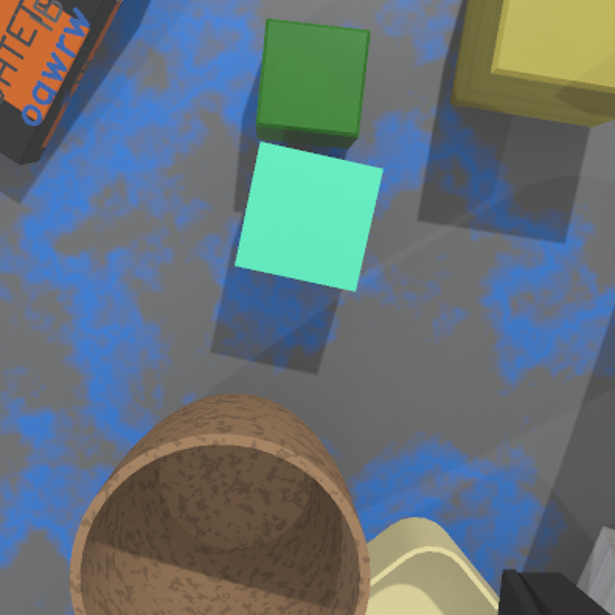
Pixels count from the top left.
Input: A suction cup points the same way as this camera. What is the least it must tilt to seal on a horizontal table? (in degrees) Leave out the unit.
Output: 6
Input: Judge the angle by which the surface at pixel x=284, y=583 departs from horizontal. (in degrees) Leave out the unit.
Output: 83
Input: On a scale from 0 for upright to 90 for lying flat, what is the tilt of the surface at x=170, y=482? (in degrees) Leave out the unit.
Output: 90
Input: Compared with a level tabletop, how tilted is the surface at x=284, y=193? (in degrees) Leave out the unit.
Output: 0
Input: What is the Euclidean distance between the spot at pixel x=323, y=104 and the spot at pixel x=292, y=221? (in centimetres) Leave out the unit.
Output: 3.3
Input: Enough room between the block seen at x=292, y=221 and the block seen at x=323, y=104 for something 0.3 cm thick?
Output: yes
